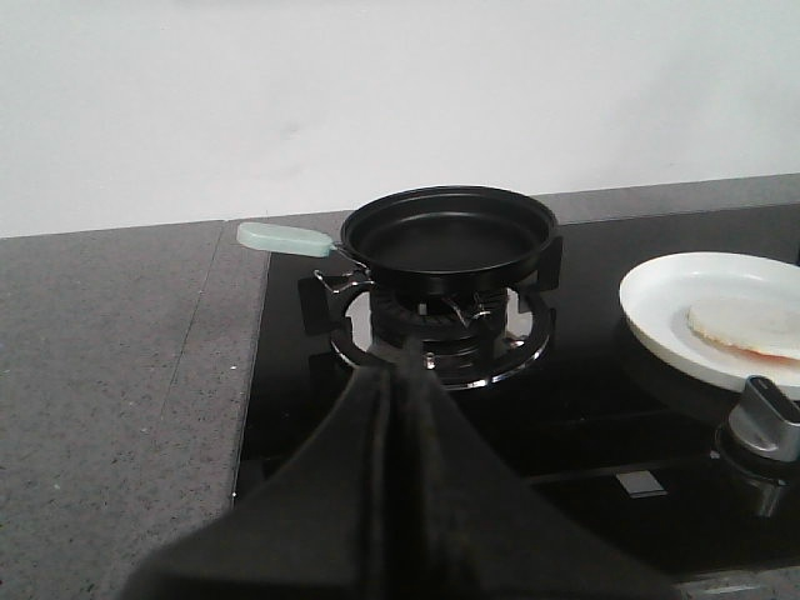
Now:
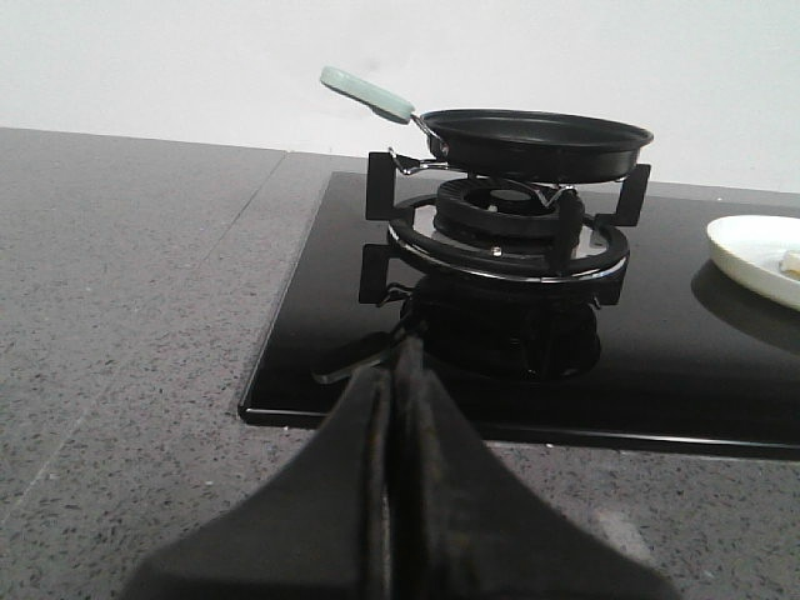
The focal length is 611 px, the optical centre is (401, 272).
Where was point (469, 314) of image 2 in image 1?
hidden
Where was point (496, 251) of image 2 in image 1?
[430, 359]
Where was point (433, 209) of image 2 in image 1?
[369, 303]
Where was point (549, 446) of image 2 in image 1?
out of view
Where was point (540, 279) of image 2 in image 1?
[472, 384]
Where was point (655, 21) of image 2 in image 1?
[559, 47]
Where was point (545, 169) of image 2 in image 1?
[460, 292]
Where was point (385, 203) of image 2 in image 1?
[321, 319]
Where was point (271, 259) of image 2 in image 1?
[223, 400]
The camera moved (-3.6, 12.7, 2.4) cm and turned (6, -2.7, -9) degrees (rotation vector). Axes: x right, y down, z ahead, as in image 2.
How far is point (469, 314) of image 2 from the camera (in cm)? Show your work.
In image 1: hidden, so can't triangulate
Depth: about 34.8 cm
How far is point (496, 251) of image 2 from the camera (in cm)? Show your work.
In image 1: (430, 359)
Lens distortion: small
Corrected for the turn = (430, 359) rotated by (-6, 2.7, 9) degrees = (440, 431)
Parallax in y = 431 - 251 = 180 px
Pixels from centre = 431 - 272 = 159 px
Depth = (focal length * move down - pixels from centre * move ahead) / parallax = (611 * 12.7 - 159 * 2.4) / 180 = (7759.7 - 381.6) / 180 = 7378.1 / 180 = 41.0 cm
